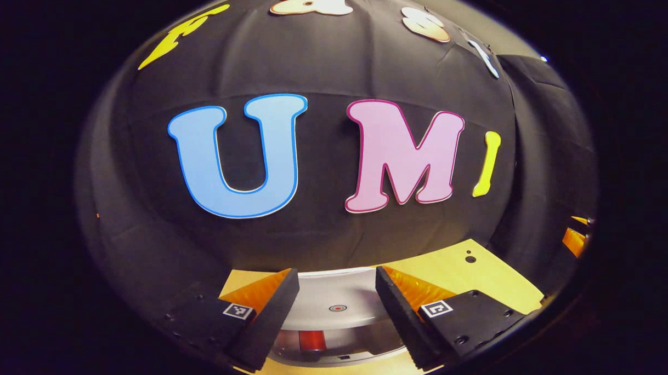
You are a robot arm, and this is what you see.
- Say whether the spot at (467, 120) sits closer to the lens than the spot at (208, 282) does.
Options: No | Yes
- Yes
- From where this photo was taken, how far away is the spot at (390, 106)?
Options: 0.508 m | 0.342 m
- 0.342 m
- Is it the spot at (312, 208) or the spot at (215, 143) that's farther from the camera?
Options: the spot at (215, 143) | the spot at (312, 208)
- the spot at (312, 208)
